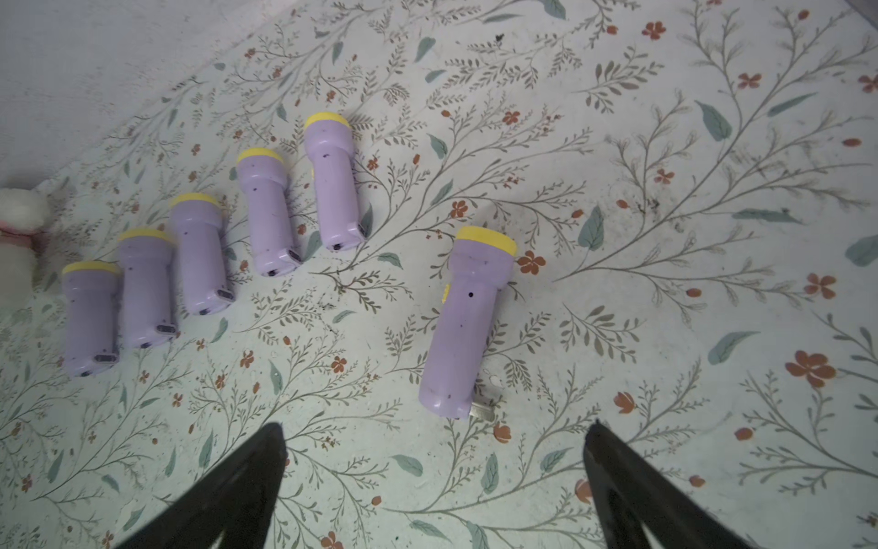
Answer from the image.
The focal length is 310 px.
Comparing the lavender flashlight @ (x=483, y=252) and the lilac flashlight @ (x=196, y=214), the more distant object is the lilac flashlight.
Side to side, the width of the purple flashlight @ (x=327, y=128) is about 35 millimeters.
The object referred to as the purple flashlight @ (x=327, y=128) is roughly 123 millimeters long.
